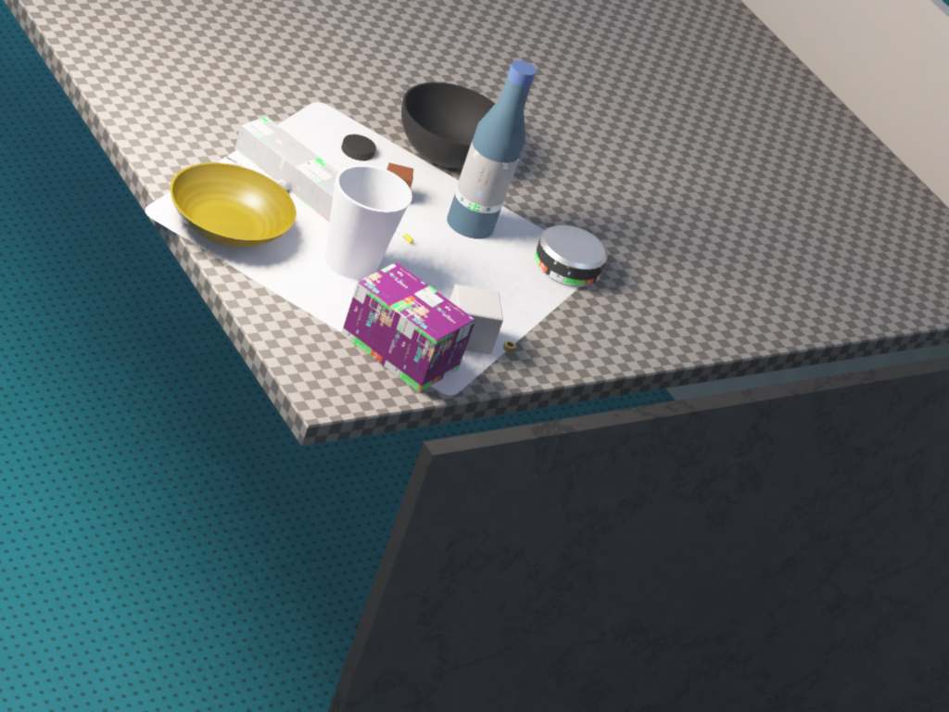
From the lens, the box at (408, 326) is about 8.8 feet away.
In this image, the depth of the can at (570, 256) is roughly 9.6 feet.
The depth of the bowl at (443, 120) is 10.2 feet.
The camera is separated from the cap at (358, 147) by 9.9 feet.
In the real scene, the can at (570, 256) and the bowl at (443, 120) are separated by 1.0 feet, point to point.
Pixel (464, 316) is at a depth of 8.9 feet.
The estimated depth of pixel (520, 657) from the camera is 8.8 feet.
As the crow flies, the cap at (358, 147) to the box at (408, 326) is 1.4 feet.
